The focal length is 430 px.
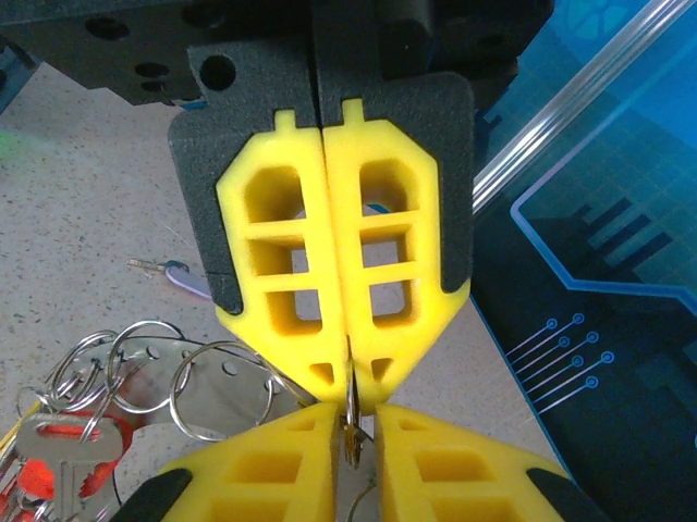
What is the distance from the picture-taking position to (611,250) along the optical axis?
0.666 m

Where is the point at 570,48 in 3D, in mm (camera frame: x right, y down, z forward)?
(383, -378, 734)

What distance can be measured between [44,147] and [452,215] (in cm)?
42.5

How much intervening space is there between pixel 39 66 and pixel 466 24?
532 mm

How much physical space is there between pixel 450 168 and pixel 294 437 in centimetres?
5.4

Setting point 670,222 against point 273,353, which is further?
point 670,222

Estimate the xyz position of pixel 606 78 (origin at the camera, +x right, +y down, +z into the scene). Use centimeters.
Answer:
(45.8, -33.4, 75.4)

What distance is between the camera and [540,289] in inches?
28.99

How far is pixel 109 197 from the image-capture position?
0.383 meters

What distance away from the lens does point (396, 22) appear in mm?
65

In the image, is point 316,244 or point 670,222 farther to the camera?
point 670,222

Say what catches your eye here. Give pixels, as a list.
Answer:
- flat grey metal keyring (223, 400)

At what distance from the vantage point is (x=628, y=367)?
23.40 inches

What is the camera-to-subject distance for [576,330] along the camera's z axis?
667 mm

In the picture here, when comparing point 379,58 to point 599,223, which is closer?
point 379,58

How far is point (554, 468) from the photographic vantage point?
64 mm

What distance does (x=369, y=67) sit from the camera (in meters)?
0.068

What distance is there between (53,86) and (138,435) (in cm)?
38.7
